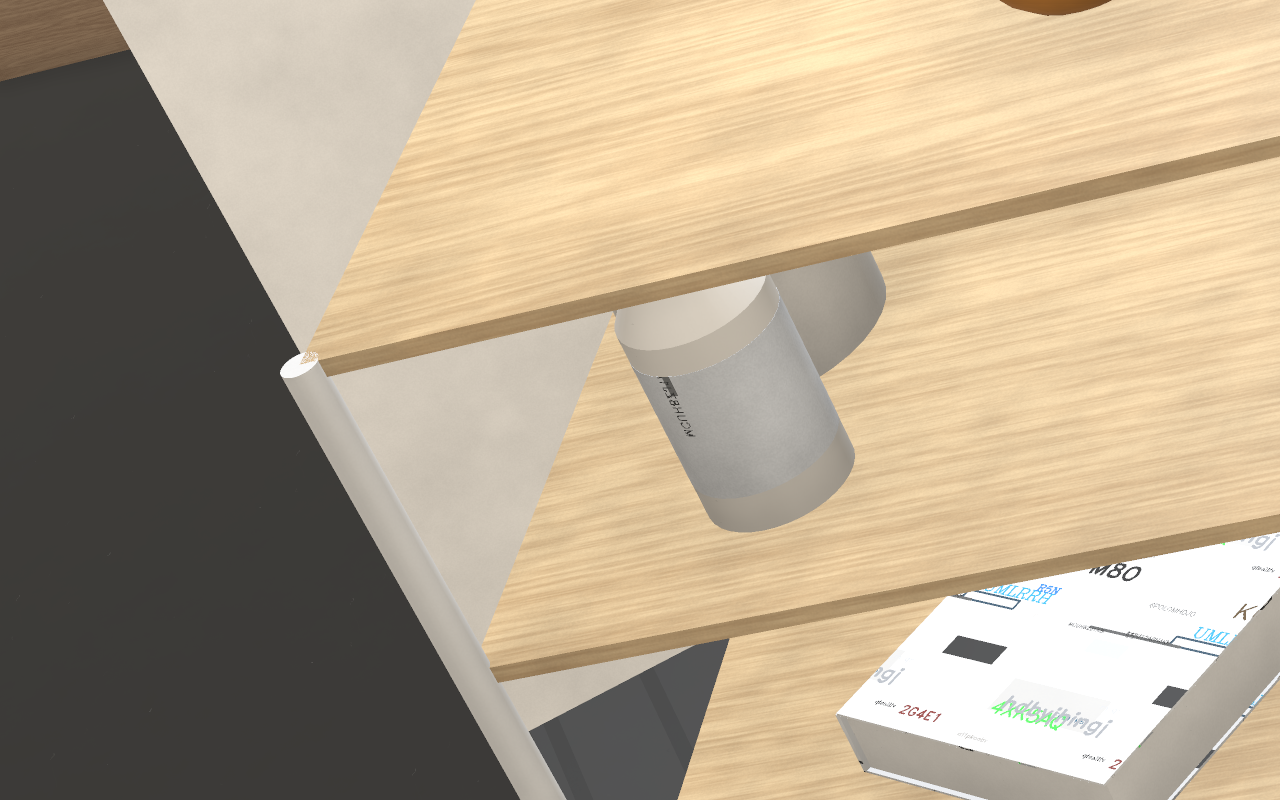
the book at pixel x=1078, y=680 distance from lens:
1.46 meters.
Distance (the book at pixel x=1078, y=680, the bottle at pixel x=739, y=402):
0.17 meters.
more remote of pixel x=290, y=396 and the bottle at pixel x=739, y=402:
Pixel x=290, y=396.
pixel x=1225, y=68 compared to pixel x=801, y=727, nearer:
Pixel x=1225, y=68.
point-to-point distance pixel x=841, y=776–pixel x=1225, y=68:
0.36 meters.
pixel x=870, y=371 distance from lens:
1.47 meters.
